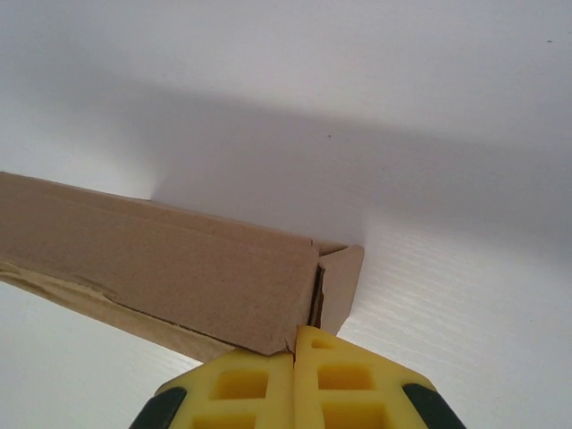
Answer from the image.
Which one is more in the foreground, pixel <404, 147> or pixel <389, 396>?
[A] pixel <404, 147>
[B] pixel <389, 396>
[B]
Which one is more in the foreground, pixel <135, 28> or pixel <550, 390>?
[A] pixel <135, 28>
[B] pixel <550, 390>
[B]
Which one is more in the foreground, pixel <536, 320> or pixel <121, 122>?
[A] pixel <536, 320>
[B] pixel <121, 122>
[A]
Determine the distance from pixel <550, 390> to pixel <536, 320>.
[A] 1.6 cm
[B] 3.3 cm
[B]
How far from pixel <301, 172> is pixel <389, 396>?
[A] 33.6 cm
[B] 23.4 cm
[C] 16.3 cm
[C]
